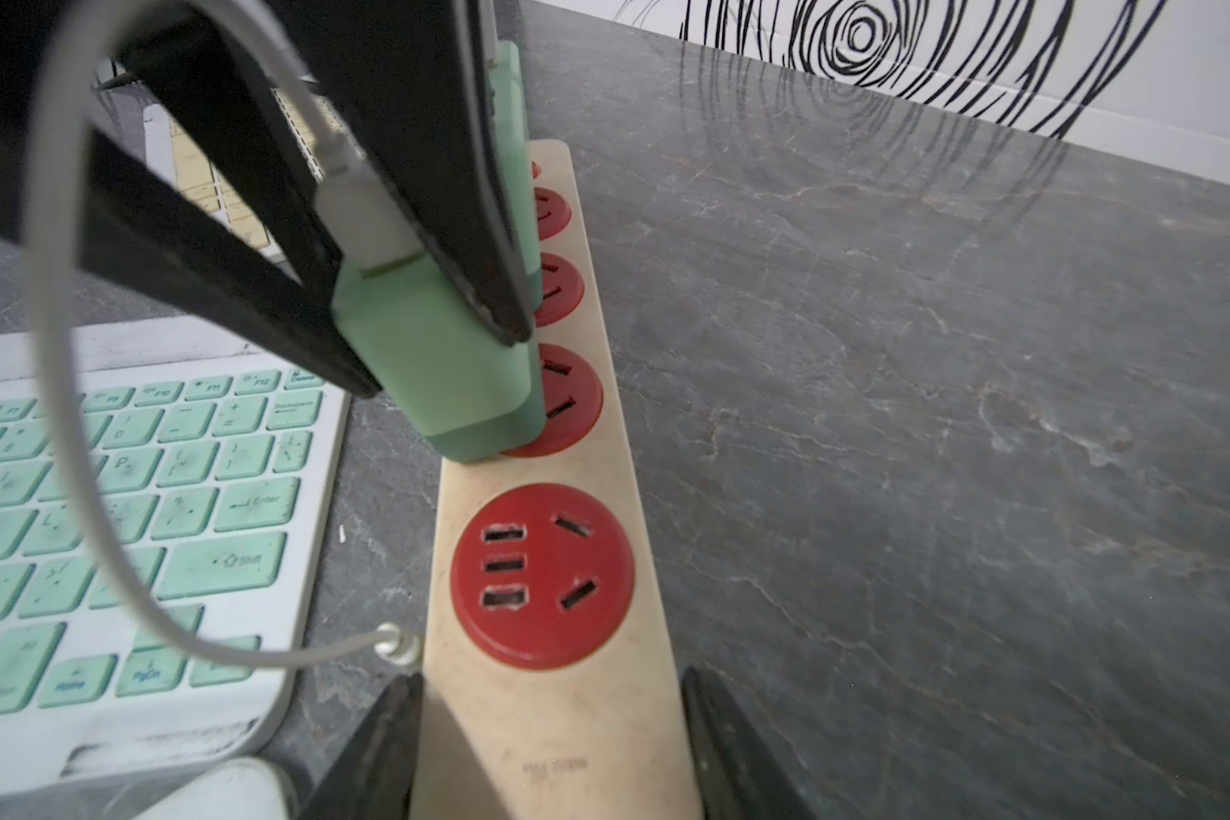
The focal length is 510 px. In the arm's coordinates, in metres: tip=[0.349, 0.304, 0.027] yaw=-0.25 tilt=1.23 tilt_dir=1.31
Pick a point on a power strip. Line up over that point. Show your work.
Power strip: at (555, 760)
Where the gripper would land: (555, 699)
Gap right in the picture ≈ 0.000 m
Gap up in the picture ≈ -0.011 m
Picture right, in the arm's axes = (cos(yaw), sin(yaw)) = (cos(-0.25), sin(-0.25)) = (0.969, -0.247)
Picture up, in the arm's axes = (-sin(yaw), cos(yaw)) = (0.247, 0.969)
Move = gap right × picture right + gap up × picture up = 0.000 × (0.969, -0.247) + (-0.011) × (0.247, 0.969) = (-0.003, -0.011) m
Goal = tip + move = (0.349, 0.304) + (-0.003, -0.011) = (0.346, 0.293) m
Length of the move = √((-0.003)² + (-0.011)²) = 0.011 m
Already lined up (within 0.02 m)? 0.011 < 0.02, so yes
